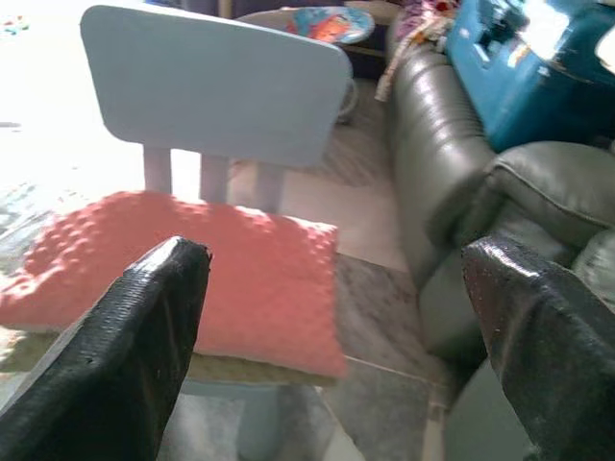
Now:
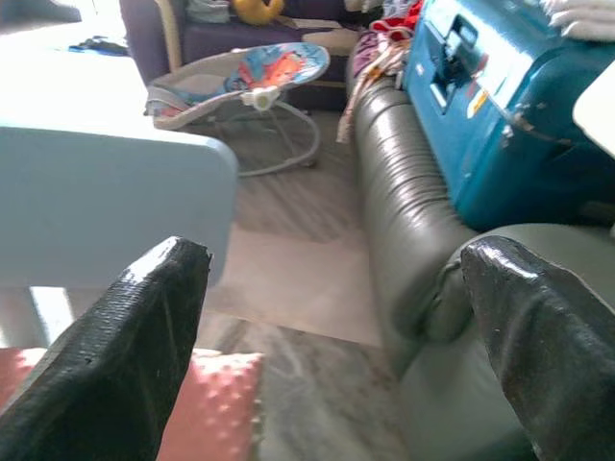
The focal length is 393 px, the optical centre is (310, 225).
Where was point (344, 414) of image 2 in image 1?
[371, 316]
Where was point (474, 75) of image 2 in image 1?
[518, 33]
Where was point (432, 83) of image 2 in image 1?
[476, 43]
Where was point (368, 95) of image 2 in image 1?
[410, 57]
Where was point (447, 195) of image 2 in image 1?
[482, 131]
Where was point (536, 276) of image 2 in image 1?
on the gripper
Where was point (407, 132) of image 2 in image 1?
[446, 86]
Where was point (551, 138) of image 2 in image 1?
[576, 78]
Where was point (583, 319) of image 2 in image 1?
on the gripper
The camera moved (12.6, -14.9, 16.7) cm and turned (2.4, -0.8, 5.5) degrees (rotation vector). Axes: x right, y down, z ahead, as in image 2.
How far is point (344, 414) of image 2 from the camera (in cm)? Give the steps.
Match in image 1: (371, 316)
Lens distortion: small
Without the rotation = (371, 316) rotated by (-2.4, 0.8, -5.5) degrees = (387, 327)
Disparity in y = 327 - 414 = -87 px
Pixels from centre = 327 - 225 = 102 px
Depth = (focal length × move down - pixels from centre × move ahead) / disparity = (393 × (-14.9) - 102 × 16.7) / (-87) = (-5855.7 - 1703.4) / (-87) = -7559.1 / (-87) = 86.9 cm
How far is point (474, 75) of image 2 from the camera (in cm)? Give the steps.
Match in image 1: (518, 33)
Lens distortion: small
Without the rotation = (518, 33) rotated by (-2.4, 0.8, -5.5) degrees = (502, 33)
Disparity in y = 33 - 75 = -42 px
Pixels from centre = 33 - 225 = -192 px
Depth = (focal length × move down - pixels from centre × move ahead) / disparity = (393 × (-14.9) - (-192) × 16.7) / (-42) = (-5855.7 - (-3206.4)) / (-42) = -2649.3 / (-42) = 63.1 cm
